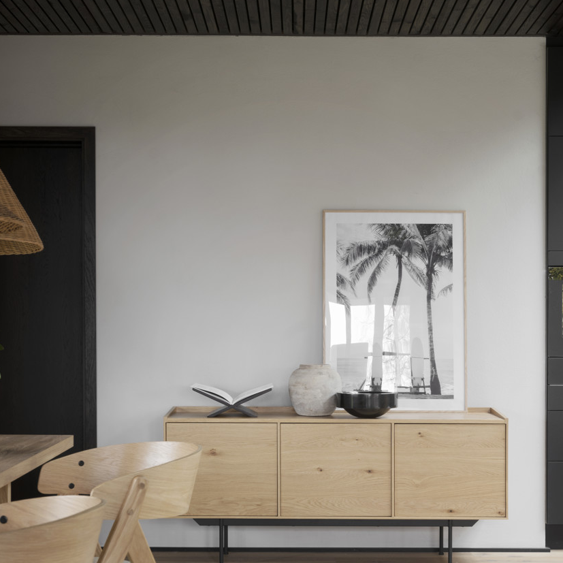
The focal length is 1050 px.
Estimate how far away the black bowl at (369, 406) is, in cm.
498.4
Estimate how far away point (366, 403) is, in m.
4.92
